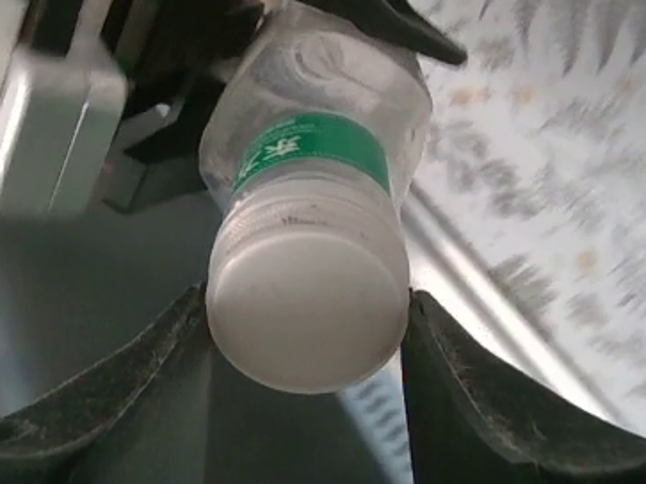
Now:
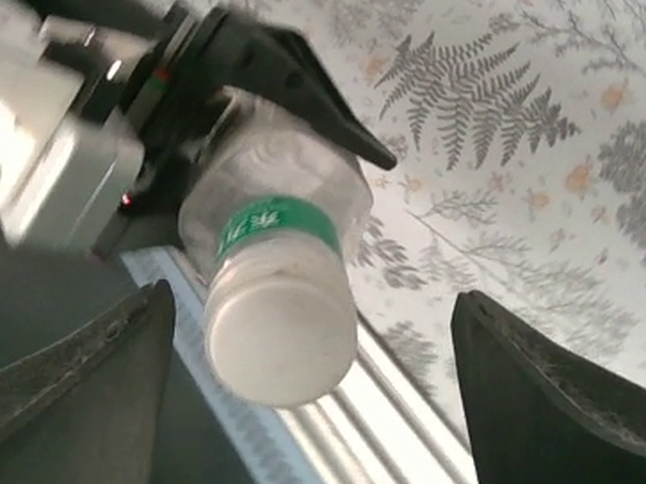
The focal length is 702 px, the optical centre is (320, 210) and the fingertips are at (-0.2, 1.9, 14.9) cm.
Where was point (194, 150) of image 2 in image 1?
[229, 72]
